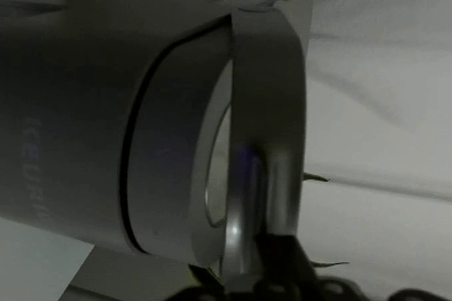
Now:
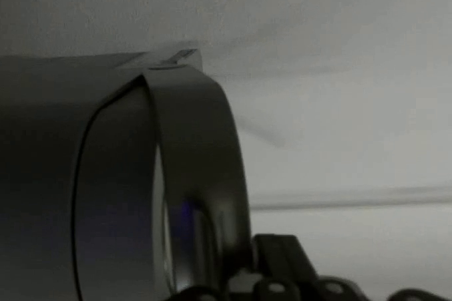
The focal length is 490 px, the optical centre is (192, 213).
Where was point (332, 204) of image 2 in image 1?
[434, 196]
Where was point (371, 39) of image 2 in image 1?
out of view
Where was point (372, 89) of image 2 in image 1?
out of view
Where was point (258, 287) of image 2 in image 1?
on the gripper
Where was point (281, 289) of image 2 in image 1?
on the gripper
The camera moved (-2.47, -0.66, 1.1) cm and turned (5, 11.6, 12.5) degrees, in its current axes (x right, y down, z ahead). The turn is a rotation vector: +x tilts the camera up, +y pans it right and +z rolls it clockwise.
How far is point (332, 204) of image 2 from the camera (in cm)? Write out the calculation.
In image 1: (434, 196)
Lens distortion: small
Without the rotation = (434, 196) rotated by (-5, -11.6, -12.5) degrees = (316, 200)
Disparity in x = 316 - 332 = -16 px
Pixels from centre = 316 - 192 = 124 px
Depth = (focal length · move right - pixels from centre · move ahead) / disparity = (490 · (-2.47) - 124 · 1.1) / (-16) = (-1210.3 - 136.4) / (-16) = -1346.7 / (-16) = 84.2 cm
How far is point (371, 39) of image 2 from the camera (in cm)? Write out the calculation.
In image 1: out of view, so can't triangulate
Estimated depth ≈ 63.2 cm
